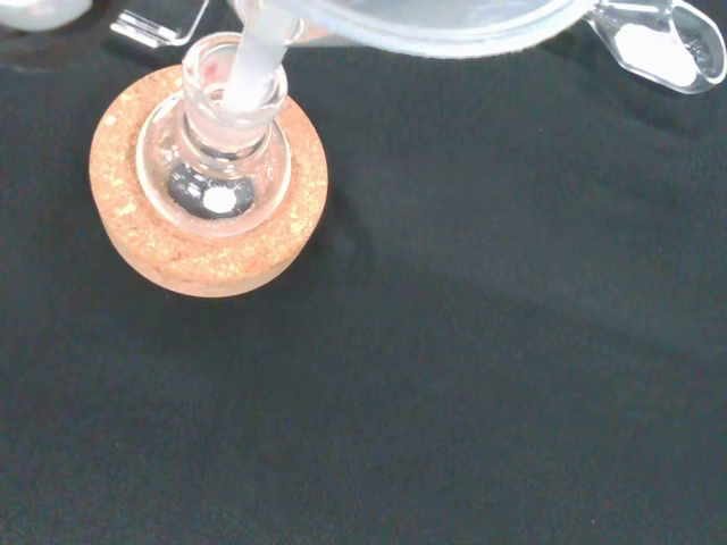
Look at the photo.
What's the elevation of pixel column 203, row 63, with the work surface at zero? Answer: 85mm
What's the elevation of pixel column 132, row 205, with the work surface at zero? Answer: 29mm
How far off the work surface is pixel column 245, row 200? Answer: 33mm
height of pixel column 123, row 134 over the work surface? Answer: 29mm
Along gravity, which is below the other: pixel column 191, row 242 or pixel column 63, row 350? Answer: pixel column 63, row 350
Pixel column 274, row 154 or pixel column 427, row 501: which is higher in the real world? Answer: pixel column 274, row 154
